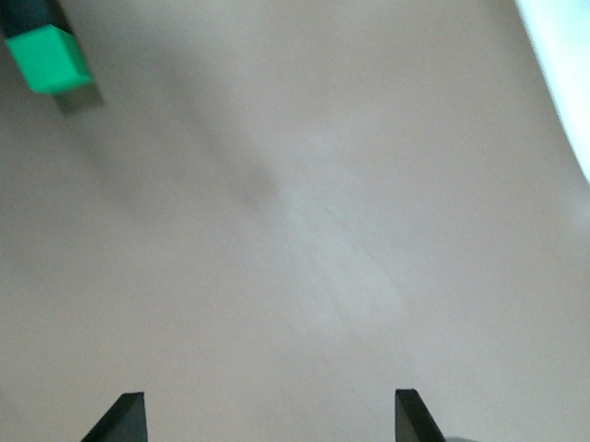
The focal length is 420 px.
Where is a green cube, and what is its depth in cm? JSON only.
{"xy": [49, 60], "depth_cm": 29.2}
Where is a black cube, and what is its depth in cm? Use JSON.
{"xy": [22, 3], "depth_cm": 28.5}
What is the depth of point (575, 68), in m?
0.373
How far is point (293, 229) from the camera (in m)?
0.384
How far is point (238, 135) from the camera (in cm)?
35.8
